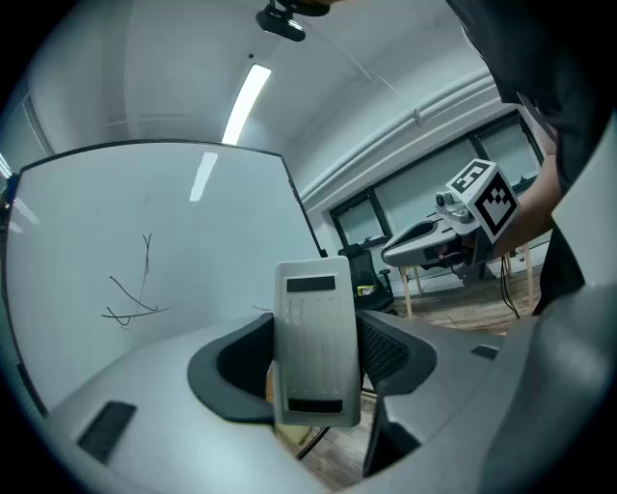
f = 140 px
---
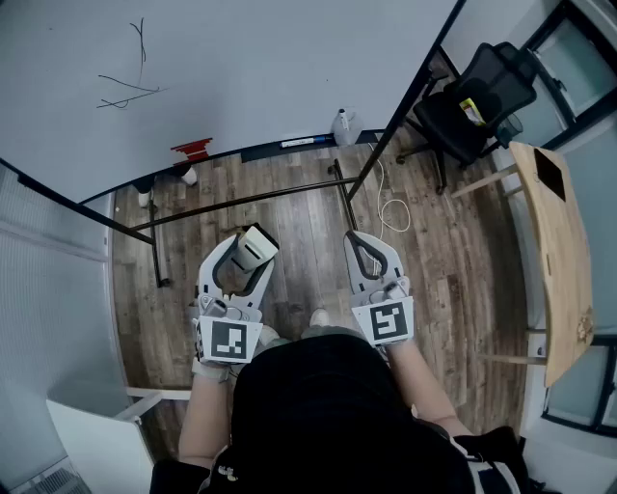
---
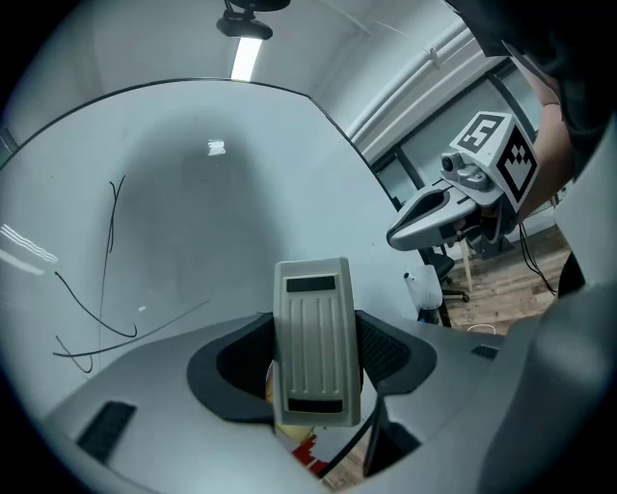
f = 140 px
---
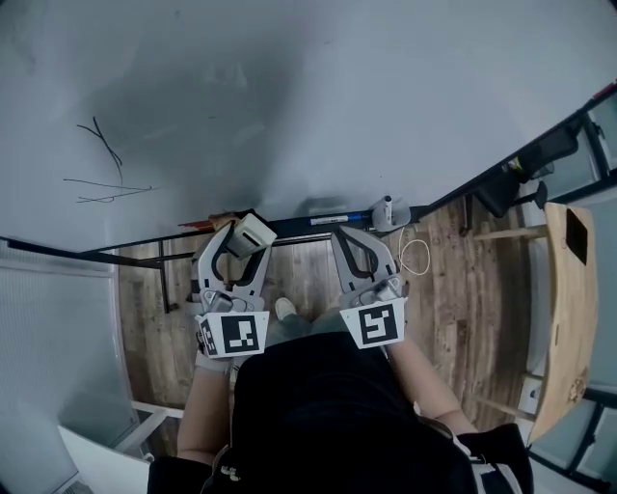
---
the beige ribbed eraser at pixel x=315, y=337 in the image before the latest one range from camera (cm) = 7.5
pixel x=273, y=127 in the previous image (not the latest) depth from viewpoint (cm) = 29.2
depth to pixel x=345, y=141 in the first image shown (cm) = 178.3
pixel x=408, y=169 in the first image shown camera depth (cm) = 173.4
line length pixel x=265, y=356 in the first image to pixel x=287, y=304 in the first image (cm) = 3.4
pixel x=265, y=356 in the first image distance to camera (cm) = 7.1
